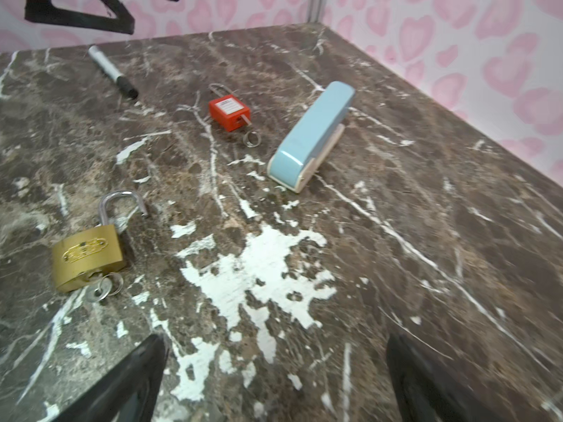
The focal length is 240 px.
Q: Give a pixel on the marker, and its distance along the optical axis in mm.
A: (112, 72), 345 mm
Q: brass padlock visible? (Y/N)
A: Y
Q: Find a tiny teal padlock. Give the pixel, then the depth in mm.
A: Not in this picture
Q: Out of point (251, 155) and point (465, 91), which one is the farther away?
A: point (465, 91)
